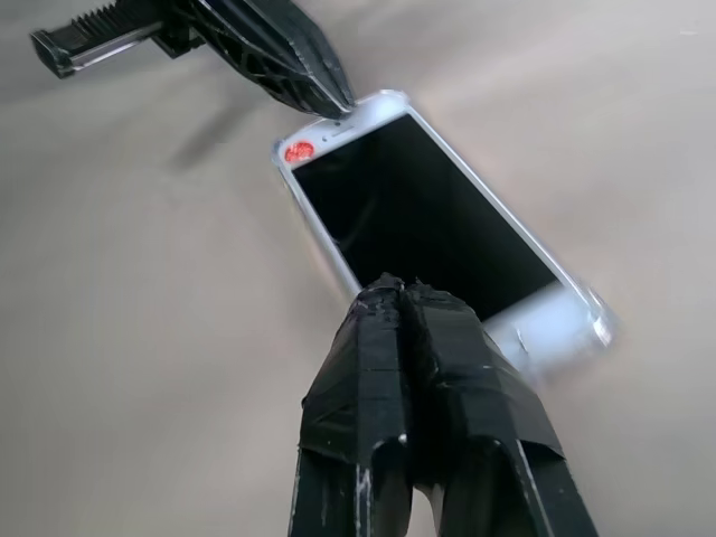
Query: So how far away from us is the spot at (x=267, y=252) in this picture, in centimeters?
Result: around 14.3 cm
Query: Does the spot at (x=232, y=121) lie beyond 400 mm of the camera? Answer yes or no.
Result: no
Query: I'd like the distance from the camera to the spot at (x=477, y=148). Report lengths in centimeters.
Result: around 14.3 cm
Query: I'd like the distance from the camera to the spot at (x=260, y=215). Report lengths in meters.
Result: around 0.151 m
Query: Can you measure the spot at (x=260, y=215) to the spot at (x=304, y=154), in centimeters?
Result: around 2.8 cm
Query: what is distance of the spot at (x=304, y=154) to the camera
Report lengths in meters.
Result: around 0.158 m
